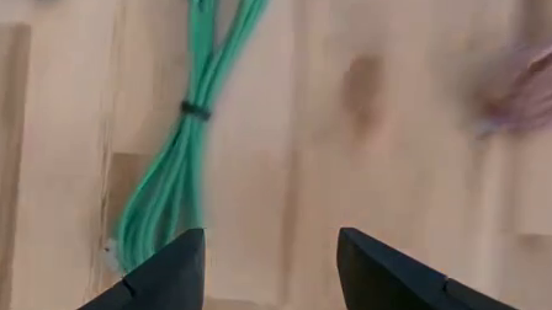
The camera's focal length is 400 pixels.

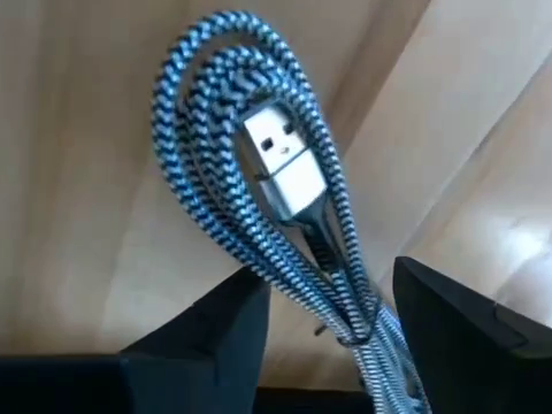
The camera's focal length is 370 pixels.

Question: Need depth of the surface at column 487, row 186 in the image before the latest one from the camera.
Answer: 18.1cm.

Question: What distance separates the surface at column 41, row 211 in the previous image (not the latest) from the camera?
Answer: 17.5cm.

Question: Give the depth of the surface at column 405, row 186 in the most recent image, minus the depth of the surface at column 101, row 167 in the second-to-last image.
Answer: -7.6cm.

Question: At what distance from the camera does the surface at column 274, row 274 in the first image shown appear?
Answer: 17.6cm.

